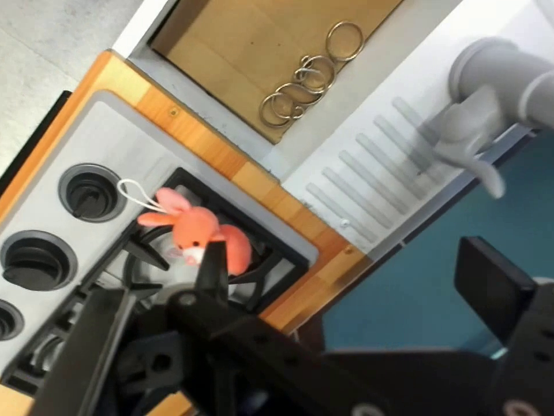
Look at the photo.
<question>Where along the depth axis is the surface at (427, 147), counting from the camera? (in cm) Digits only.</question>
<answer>32.8</answer>
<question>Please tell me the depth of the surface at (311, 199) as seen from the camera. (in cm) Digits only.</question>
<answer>34.2</answer>
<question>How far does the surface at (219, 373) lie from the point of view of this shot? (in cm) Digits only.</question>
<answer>9.6</answer>
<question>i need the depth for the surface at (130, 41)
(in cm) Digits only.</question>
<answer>30.2</answer>
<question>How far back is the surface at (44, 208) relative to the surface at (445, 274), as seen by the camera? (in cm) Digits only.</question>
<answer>4.3</answer>
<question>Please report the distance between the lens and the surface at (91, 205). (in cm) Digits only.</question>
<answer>31.5</answer>
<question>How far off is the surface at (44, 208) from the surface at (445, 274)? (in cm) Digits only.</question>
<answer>29.3</answer>
